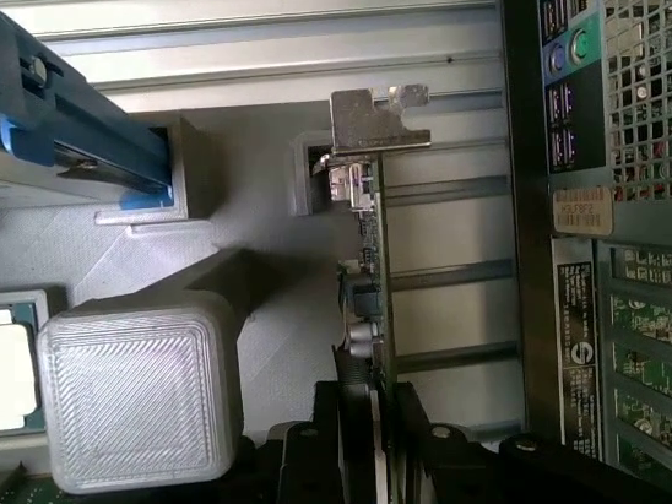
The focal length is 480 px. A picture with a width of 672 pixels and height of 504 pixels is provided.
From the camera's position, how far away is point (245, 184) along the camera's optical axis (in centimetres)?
20.9

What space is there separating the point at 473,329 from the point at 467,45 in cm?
13.0

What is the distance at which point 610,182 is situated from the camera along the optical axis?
170 millimetres

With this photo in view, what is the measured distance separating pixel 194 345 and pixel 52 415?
24mm

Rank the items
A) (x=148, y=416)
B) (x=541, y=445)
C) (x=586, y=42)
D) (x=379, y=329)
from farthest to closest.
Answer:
1. (x=586, y=42)
2. (x=379, y=329)
3. (x=541, y=445)
4. (x=148, y=416)

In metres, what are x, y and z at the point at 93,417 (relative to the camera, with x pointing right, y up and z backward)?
(-0.036, -0.025, -0.072)

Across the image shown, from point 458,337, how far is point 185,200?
137 mm

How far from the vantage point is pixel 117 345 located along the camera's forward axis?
71 millimetres

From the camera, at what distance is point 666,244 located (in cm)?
14.7

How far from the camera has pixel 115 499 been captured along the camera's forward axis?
0.079m

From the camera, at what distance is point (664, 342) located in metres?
0.183

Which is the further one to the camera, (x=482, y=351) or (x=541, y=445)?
(x=482, y=351)

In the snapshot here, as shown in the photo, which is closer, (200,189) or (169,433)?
(169,433)

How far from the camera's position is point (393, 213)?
0.221 meters

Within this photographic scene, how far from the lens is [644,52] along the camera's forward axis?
0.149m

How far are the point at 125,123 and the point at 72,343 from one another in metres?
0.076

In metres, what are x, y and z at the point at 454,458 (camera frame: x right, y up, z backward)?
(0.023, -0.041, -0.096)
